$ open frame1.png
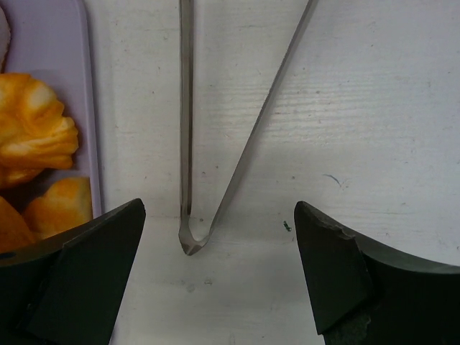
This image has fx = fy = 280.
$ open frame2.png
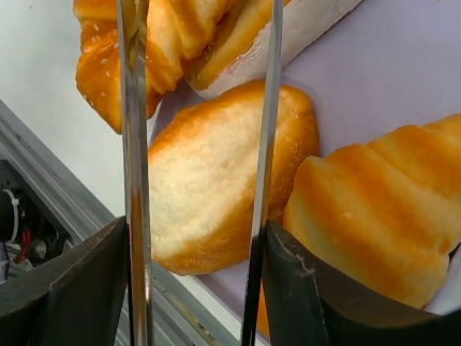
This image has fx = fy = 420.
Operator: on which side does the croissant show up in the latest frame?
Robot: right
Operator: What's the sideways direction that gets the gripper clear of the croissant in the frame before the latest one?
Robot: right
